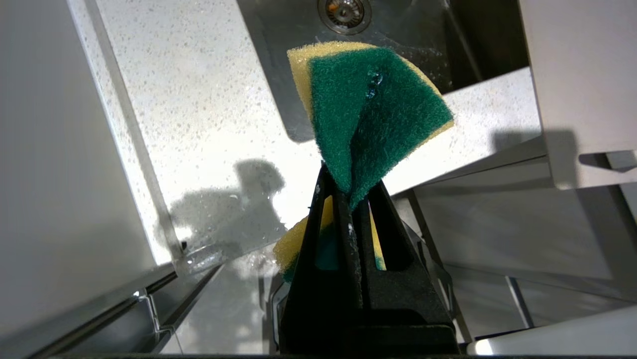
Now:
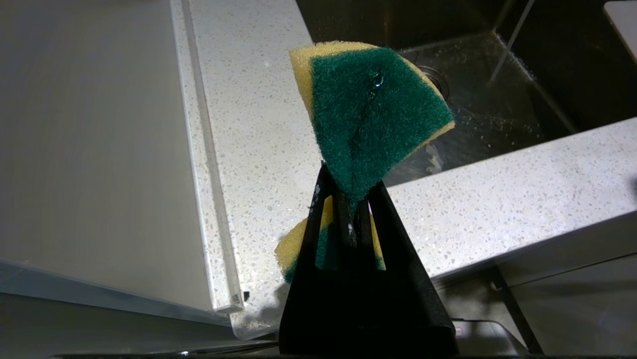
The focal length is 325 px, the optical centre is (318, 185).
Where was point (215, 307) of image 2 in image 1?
[159, 263]
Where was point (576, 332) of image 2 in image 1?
[454, 221]
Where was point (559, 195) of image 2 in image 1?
[438, 147]
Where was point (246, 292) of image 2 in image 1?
[183, 242]
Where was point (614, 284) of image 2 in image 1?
[483, 188]
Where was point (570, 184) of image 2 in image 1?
[448, 137]
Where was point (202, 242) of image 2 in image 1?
[137, 209]
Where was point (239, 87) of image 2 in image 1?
[148, 31]
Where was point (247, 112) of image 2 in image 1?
[161, 63]
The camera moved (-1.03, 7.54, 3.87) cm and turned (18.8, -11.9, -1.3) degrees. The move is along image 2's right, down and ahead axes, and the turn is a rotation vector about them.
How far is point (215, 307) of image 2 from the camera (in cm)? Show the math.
Match in image 1: (159, 263)
Lens distortion: small
Corrected for the turn = (159, 263) rotated by (-18.8, 11.9, 1.3) degrees = (218, 375)
Shift in y = 375 - 307 = 68 px
Pixels from centre = 375 - 185 = 190 px
Depth = (focal length × move down - pixels from centre × move ahead) / shift = (325 × 7.54 - 190 × 3.87) / 68 = (2450.5 - 735.3) / 68 = 1715.2 / 68 = 25.2 cm
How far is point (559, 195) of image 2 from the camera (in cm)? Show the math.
Match in image 1: (438, 147)
Lens distortion: small
Corrected for the turn = (438, 147) rotated by (-18.8, 11.9, 1.3) degrees = (526, 261)
Shift in y = 261 - 195 = 66 px
Pixels from centre = 261 - 185 = 76 px
Depth = (focal length × move down - pixels from centre × move ahead) / shift = (325 × 7.54 - 76 × 3.87) / 66 = (2450.5 - 294.12) / 66 = 2156.38 / 66 = 32.7 cm
